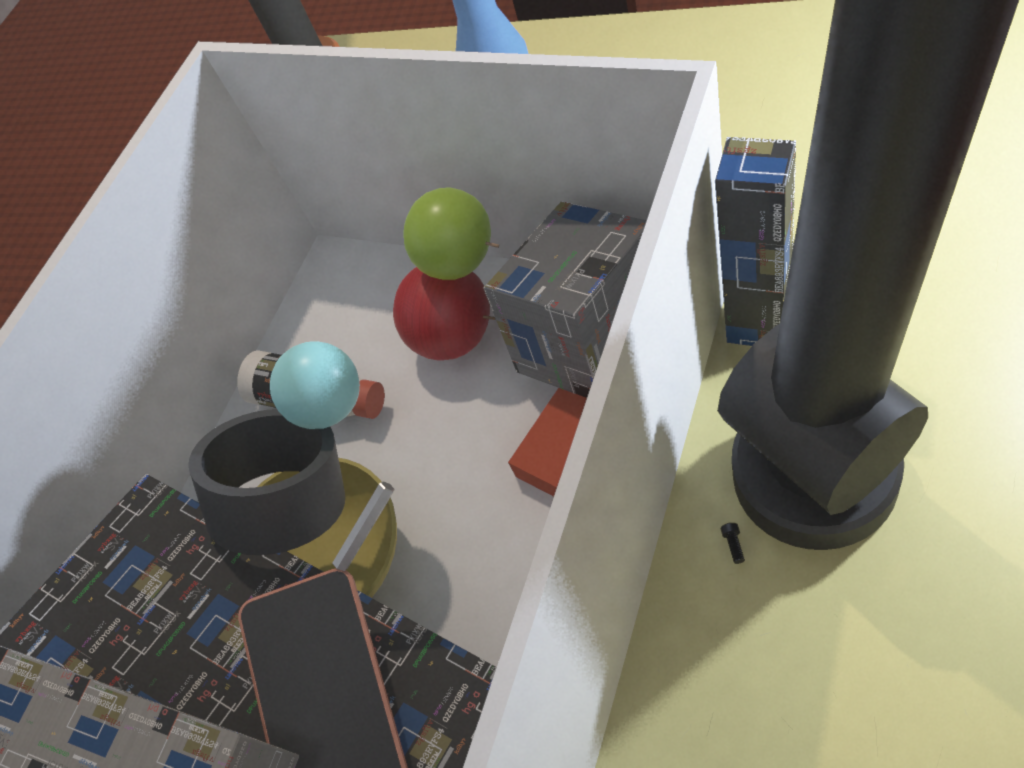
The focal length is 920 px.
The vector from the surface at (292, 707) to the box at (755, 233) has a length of 40 cm.
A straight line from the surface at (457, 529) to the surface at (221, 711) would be 21 cm long.
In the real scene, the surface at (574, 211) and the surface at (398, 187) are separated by 17 cm, point to point.
